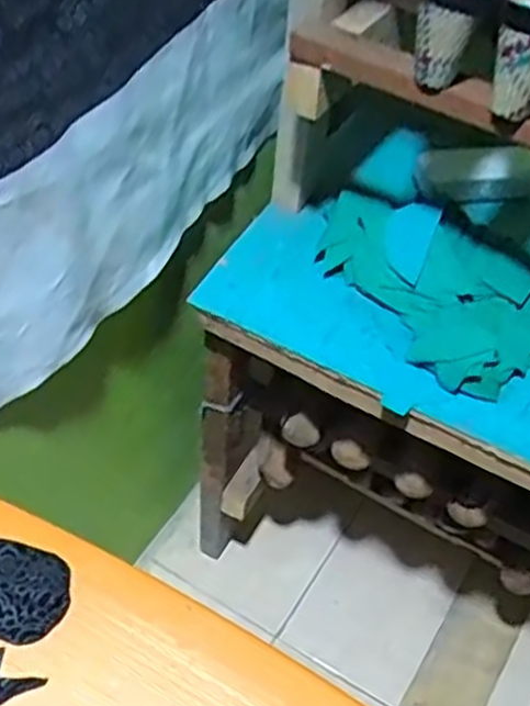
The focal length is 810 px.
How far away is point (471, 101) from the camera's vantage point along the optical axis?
2.252 feet

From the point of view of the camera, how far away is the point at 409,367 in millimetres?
836

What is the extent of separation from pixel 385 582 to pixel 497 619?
0.197m

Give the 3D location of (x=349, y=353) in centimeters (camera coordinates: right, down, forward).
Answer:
(8.6, 0.1, 84.5)

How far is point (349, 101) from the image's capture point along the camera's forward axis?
0.921 metres

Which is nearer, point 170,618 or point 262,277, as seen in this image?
point 170,618

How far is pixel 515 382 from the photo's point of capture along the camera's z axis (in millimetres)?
849

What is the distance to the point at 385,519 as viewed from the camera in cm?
134.2

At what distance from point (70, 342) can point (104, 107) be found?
0.730 ft

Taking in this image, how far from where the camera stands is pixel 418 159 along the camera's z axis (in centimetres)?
97.8

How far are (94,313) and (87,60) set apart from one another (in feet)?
0.804

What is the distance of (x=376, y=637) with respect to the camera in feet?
4.295

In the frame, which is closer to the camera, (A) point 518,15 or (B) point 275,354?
(A) point 518,15

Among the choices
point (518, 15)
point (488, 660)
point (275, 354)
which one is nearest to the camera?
point (518, 15)

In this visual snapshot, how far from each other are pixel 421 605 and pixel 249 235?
746mm

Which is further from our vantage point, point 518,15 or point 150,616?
point 518,15

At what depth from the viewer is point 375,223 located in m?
0.891

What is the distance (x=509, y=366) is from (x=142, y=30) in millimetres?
478

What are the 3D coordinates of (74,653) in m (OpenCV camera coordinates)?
(-0.128, 0.202, 0.525)

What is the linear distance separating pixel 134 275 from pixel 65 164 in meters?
0.182

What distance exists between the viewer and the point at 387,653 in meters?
1.300

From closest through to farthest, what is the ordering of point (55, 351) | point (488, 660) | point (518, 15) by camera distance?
point (518, 15) → point (55, 351) → point (488, 660)

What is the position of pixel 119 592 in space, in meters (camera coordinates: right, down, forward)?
(-0.103, 0.168, 0.556)
